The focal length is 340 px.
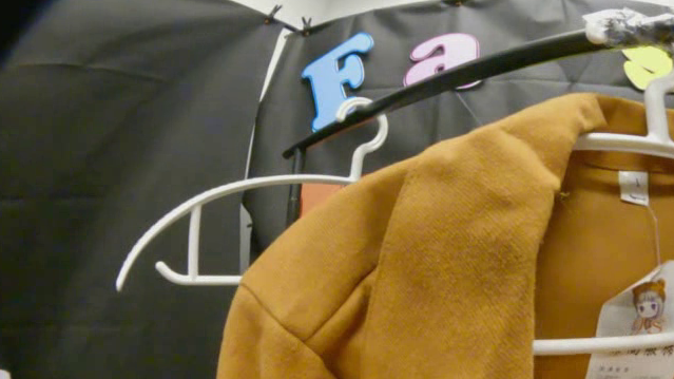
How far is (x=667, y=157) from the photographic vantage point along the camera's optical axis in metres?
0.089

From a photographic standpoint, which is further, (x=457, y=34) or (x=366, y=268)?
(x=457, y=34)

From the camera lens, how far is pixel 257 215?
2.995 feet

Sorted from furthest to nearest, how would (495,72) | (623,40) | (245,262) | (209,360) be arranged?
(245,262)
(209,360)
(495,72)
(623,40)

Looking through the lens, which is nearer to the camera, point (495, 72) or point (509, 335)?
point (509, 335)

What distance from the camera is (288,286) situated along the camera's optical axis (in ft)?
0.394

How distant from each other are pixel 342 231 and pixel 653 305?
0.129m

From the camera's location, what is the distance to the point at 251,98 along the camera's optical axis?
930 millimetres

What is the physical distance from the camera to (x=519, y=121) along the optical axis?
10.0 cm

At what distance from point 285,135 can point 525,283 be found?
88.3 centimetres

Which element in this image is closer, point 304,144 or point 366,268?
point 366,268

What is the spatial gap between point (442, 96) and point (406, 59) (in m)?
0.168

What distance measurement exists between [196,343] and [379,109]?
743 mm

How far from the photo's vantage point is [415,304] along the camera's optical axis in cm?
9.5

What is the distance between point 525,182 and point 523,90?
68.7 cm

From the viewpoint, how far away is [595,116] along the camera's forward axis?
3.97 inches

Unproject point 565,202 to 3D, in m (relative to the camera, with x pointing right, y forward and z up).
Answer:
(0.086, 0.110, -0.003)

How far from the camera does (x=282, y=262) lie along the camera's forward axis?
0.126 m

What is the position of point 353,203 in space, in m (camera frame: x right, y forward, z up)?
(0.006, 0.123, -0.006)

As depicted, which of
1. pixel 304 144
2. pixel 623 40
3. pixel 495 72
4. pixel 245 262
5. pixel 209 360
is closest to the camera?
pixel 623 40

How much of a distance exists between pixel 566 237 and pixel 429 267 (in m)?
0.061

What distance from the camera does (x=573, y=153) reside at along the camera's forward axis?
10.8 centimetres

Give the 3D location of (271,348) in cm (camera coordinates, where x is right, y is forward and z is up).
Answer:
(-2.9, 11.3, -6.3)
